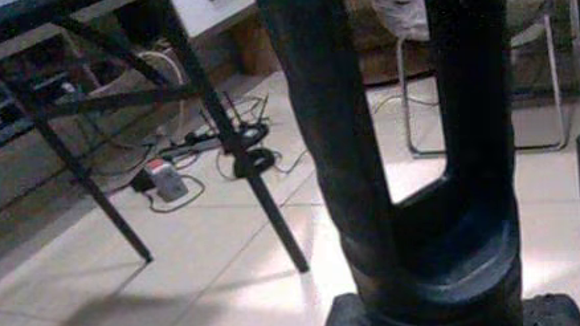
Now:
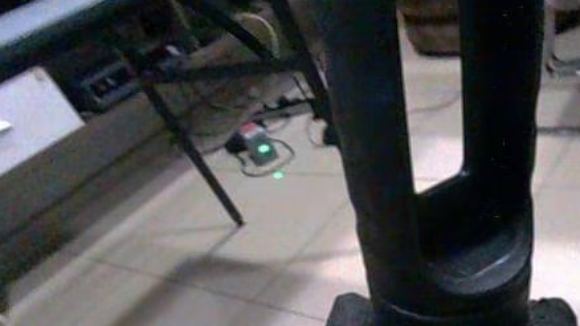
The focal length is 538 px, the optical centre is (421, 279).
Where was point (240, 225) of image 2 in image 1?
[149, 262]
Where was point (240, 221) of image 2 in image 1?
[149, 258]
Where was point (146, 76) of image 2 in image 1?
[37, 110]
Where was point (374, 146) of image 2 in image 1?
on the gripper
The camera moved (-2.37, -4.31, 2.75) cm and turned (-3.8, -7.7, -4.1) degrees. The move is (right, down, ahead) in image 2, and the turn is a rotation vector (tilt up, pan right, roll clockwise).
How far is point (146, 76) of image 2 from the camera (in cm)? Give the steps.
Same point in image 1: (37, 110)
Lens distortion: small
Without the rotation = (37, 110) rotated by (3.8, 7.7, 4.1) degrees = (143, 62)
Disparity in y = 62 - 76 = -14 px
Pixels from centre = 62 - 279 = -217 px
Depth = (focal length × move down - pixels from centre × move ahead) / disparity = (538 × (-4.31) - (-217) × 2.75) / (-14) = (-2318.78 - (-596.75)) / (-14) = -1722.03 / (-14) = 123.0 cm
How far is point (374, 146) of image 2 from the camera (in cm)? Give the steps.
Same point in image 1: it moves with the camera, so can't triangulate
Estimated depth ≈ 6.2 cm
